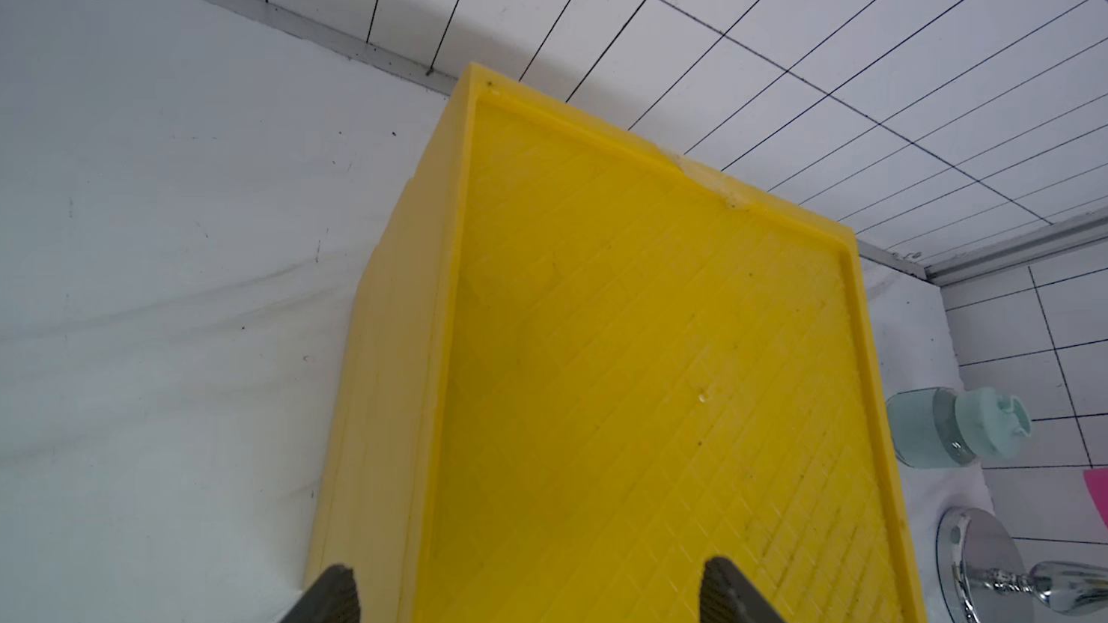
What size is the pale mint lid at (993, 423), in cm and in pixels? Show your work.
Physical size ≈ 7.2 cm
Edges: (961, 432), (1027, 414)
Size in the image = √((1027 − 961)² + (432 − 414)²) = 68 px
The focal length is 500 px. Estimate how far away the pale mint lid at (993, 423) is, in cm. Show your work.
Distance = focal length × physical size / size in the image = 500 × 7.2 / 68 = 52.9 cm
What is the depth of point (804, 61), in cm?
44.7
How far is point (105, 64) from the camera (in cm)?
32.1
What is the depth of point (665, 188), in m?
0.20
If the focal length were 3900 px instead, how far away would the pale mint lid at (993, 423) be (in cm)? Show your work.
Distance = focal length × physical size / size in the image = 3900 × 7.2 / 68 = 412.9 cm
